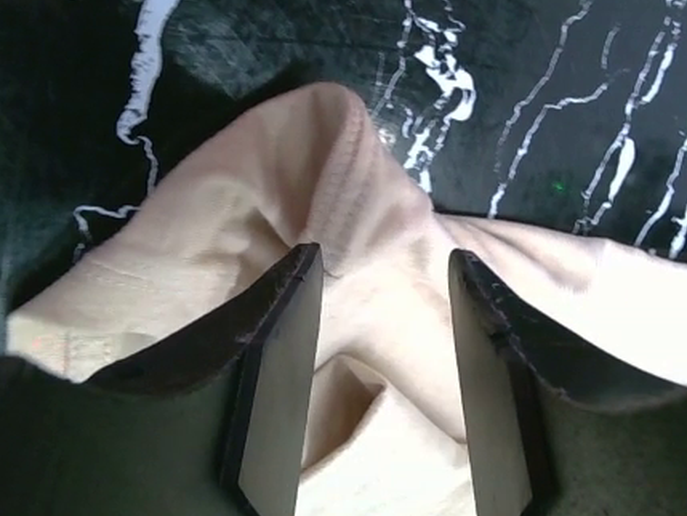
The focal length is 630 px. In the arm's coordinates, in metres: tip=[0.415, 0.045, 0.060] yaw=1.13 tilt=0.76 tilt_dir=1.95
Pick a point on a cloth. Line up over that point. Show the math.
Cloth: pixel (300, 172)
Spot straight below the gripper: (354, 244)
Error right in the picture ≈ -0.006 m
Error up in the picture ≈ 0.016 m
Picture right, in the arm's axes = (cos(yaw), sin(yaw)) = (cos(1.13), sin(1.13)) = (0.427, 0.904)
Picture up, in the arm's axes = (-sin(yaw), cos(yaw)) = (-0.904, 0.427)
Move = error right × picture right + error up × picture up = -0.006 × (0.427, 0.904) + 0.016 × (-0.904, 0.427) = (-0.017, 0.001) m
New position = tip + move = (0.415, 0.045) + (-0.017, 0.001) = (0.398, 0.046) m
Distance to move = √((-0.017)² + 0.001²) = 0.017 m
Lined up before moving (within 0.02 m)? 0.017 < 0.02, so yes
